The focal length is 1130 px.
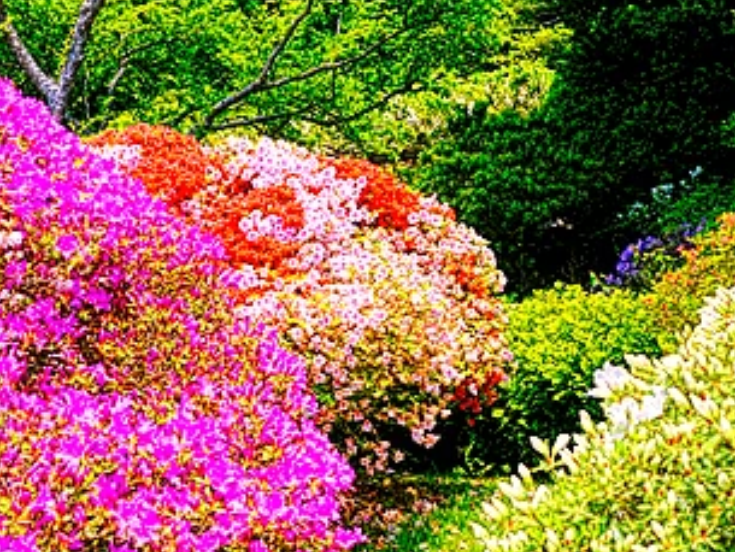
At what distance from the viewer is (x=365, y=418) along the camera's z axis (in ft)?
25.3

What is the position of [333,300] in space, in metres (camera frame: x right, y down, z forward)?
(-0.23, 0.16, 7.44)

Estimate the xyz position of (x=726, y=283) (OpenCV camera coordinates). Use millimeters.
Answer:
(2420, 44, 8103)

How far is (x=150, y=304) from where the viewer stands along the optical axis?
13.0 ft

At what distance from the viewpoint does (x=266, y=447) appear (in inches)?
144

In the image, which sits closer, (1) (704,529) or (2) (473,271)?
(1) (704,529)

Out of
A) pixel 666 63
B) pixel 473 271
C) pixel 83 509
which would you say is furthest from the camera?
pixel 666 63

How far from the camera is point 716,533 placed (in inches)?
88.9

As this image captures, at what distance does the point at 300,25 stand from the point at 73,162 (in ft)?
32.5

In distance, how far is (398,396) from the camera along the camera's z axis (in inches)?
307

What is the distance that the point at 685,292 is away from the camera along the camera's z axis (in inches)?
331

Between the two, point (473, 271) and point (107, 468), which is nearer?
point (107, 468)

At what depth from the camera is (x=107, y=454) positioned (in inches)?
120

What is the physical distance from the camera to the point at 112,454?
10.00 ft

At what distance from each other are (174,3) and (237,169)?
19.6 feet

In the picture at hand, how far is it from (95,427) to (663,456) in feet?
5.03

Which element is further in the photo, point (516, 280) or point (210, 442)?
point (516, 280)

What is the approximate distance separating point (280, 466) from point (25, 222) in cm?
113

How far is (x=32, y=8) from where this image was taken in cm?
1353

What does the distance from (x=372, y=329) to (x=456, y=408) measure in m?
1.54

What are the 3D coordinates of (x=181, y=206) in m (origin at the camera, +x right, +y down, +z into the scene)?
(-1.38, -0.52, 8.30)

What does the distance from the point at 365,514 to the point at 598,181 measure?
6.77 metres

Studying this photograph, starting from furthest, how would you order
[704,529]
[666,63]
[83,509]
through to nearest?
[666,63] > [83,509] > [704,529]
